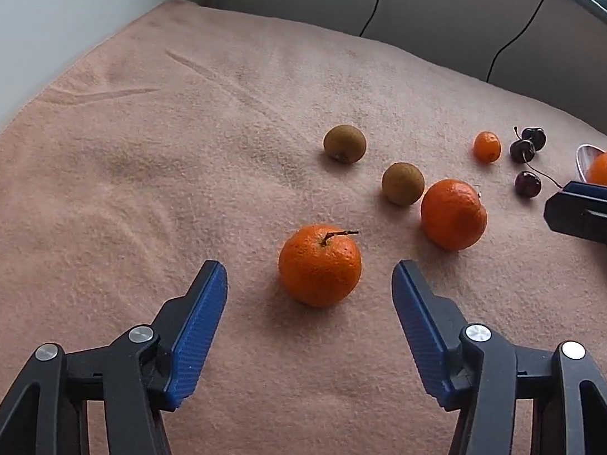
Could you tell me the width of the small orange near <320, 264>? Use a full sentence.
Measured across, the small orange near <320, 264> comes to 3.7 centimetres.
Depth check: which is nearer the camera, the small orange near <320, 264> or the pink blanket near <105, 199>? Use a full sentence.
Looking at the small orange near <320, 264> and the pink blanket near <105, 199>, what sits nearer the lens is the small orange.
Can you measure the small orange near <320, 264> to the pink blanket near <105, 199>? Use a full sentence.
The Euclidean distance from the small orange near <320, 264> to the pink blanket near <105, 199> measures 12.1 centimetres.
